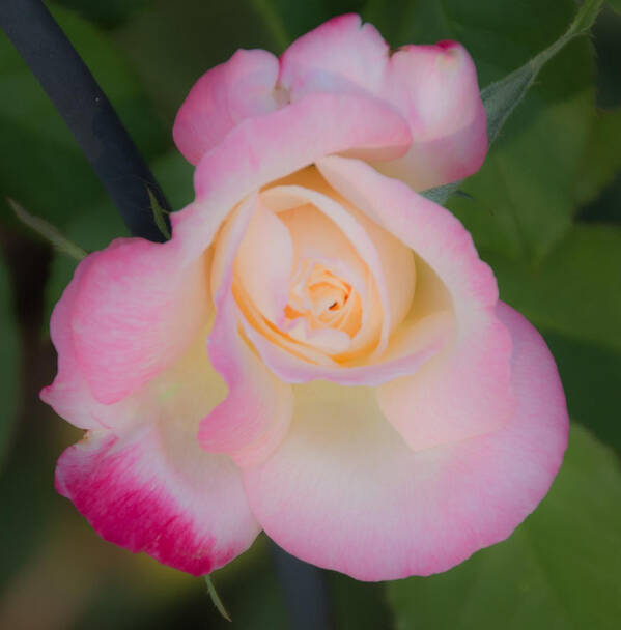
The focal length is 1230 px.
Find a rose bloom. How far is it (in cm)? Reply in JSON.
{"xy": [311, 330], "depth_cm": 22.2}
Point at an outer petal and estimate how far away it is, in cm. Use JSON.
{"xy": [405, 488], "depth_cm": 22.7}
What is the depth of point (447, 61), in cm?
20.5
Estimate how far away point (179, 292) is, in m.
0.211
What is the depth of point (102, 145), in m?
0.223
